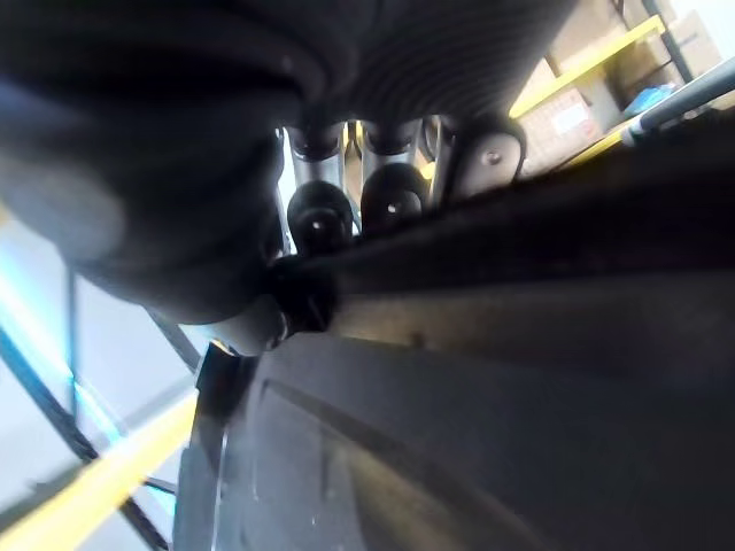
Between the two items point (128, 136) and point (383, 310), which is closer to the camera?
point (128, 136)

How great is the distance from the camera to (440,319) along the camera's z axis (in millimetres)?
74

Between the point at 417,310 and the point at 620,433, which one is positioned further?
the point at 417,310

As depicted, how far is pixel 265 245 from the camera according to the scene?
3.13 inches

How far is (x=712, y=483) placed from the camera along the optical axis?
0.133 ft

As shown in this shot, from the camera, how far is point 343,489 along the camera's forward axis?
3.90 inches

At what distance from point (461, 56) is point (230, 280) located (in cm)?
6.1

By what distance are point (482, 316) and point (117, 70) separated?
0.212ft

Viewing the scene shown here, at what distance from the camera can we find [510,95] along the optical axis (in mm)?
71

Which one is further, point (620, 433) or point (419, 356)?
point (419, 356)

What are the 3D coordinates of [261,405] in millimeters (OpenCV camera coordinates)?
(-41, 51, 150)

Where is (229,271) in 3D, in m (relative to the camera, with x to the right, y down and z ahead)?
(-0.027, -0.003, 0.074)

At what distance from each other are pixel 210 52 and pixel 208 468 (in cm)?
20.1

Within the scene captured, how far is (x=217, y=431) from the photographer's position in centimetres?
18.5

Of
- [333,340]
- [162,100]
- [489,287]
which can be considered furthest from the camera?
[333,340]

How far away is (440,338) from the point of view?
0.242 feet

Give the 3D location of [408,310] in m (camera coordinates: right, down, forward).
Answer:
(0.012, 0.005, 0.080)

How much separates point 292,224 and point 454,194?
46mm

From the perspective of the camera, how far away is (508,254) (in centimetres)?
6.0

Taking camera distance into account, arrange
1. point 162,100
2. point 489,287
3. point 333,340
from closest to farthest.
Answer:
point 162,100 < point 489,287 < point 333,340

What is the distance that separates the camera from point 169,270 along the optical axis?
6.6 centimetres

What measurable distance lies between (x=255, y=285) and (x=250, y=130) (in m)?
0.042
